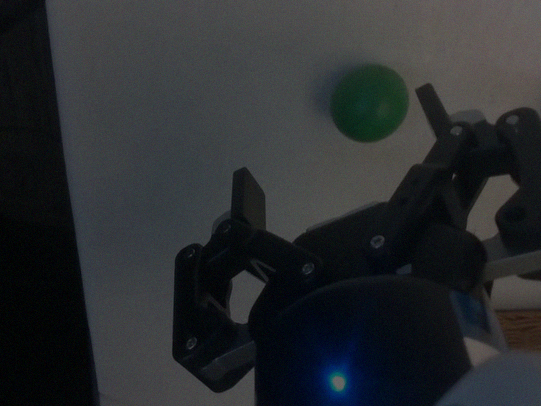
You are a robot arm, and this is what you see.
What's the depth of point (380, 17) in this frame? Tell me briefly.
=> Approximately 0.288 metres.
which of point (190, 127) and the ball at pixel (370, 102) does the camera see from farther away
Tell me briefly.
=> My answer is point (190, 127).
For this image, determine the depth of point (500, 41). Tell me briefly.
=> Its depth is about 0.292 metres.
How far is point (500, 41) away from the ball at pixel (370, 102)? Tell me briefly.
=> Best guess: 0.085 metres.
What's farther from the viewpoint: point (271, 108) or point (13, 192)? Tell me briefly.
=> Point (13, 192) lies farther out.
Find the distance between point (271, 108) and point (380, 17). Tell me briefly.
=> About 0.083 metres, straight-line.
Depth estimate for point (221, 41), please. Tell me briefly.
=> It's 0.303 metres away.
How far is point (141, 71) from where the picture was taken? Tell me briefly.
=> I'd estimate 0.317 metres.
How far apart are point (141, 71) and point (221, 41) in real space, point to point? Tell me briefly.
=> 0.054 metres or so.
